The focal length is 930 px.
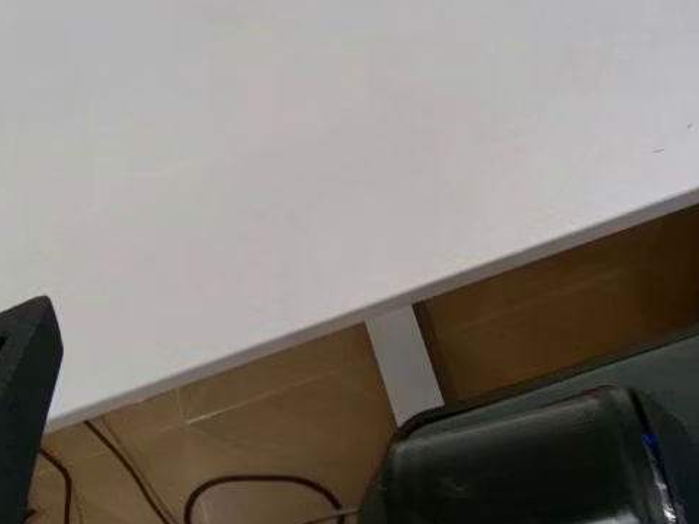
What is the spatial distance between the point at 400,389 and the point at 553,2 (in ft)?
2.471

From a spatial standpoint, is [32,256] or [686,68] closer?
[686,68]

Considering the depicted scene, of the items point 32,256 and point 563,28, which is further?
point 32,256

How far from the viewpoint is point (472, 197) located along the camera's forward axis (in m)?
0.408

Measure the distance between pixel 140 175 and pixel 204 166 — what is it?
3.4 centimetres

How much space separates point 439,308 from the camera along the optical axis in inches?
45.99

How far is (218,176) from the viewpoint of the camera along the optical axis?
44.6 centimetres

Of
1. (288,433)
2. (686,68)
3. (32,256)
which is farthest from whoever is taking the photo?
(288,433)

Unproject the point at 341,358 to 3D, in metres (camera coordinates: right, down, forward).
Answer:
(-0.010, 0.126, 1.194)

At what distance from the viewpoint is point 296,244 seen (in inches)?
16.69

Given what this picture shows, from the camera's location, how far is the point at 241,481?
118.4 cm

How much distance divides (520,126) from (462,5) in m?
0.068

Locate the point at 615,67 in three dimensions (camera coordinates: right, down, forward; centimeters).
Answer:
(11.4, -8.3, 40.9)

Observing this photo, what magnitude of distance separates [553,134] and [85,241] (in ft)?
0.739

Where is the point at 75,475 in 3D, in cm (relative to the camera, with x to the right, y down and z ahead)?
(-37.6, 29.4, 125.7)

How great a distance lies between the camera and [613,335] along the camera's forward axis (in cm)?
110.3

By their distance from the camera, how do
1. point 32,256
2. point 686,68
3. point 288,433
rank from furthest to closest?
point 288,433, point 32,256, point 686,68

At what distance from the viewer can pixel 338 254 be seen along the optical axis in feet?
1.367

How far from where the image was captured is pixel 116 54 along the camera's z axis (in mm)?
486

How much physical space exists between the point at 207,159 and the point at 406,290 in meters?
0.120

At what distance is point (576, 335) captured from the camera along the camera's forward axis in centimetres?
111.4

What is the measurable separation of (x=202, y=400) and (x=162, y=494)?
13.5cm
